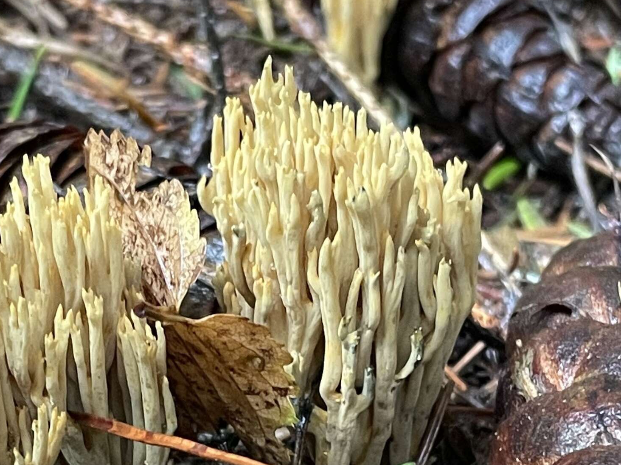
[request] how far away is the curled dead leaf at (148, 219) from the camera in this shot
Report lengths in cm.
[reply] Depth: 18.1 centimeters.
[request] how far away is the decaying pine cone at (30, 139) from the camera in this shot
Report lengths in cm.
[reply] Depth: 20.4 centimeters.
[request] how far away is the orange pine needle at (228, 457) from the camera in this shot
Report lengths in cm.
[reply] Depth: 17.5 centimeters.
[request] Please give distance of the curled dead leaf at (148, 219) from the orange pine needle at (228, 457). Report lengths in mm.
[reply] About 32 millimeters apart.
